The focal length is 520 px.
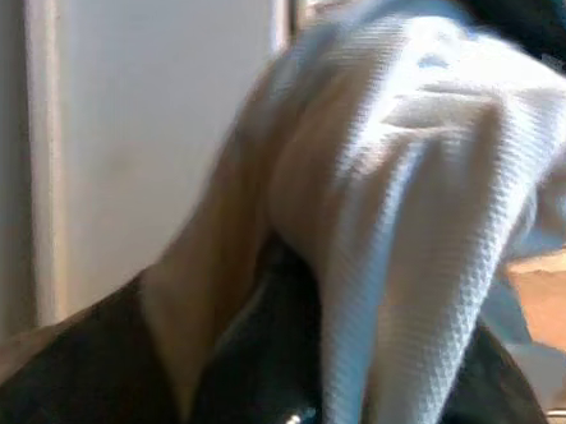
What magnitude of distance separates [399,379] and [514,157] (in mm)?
29

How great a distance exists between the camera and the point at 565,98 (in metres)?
0.073

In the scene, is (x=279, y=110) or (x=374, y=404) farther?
(x=279, y=110)

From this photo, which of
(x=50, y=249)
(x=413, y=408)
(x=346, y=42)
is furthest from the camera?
(x=50, y=249)

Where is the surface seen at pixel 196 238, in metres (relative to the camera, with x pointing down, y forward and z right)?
(0.005, 0.109, -0.018)

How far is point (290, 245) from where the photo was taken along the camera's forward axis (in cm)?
7.1

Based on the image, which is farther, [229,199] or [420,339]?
[229,199]

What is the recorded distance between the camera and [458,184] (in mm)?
58

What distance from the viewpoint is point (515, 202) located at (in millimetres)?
58

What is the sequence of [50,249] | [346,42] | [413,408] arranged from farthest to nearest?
[50,249] → [346,42] → [413,408]

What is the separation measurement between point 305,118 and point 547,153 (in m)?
0.035

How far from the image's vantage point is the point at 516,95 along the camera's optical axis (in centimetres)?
6.9

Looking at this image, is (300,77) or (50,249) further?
(50,249)

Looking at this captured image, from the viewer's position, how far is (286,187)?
74mm

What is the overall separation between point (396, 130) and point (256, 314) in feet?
0.096

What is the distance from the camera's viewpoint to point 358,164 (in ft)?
0.205

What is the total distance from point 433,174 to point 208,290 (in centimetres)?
5.4

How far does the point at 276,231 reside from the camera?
7.7cm

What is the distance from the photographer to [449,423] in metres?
0.056

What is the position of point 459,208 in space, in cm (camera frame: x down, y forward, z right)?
(0.0, 5.7, 2.0)

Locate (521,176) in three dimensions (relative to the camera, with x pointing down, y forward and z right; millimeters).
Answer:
(-4, 59, 28)

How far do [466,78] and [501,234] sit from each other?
0.029 m

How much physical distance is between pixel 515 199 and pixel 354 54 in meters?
0.037
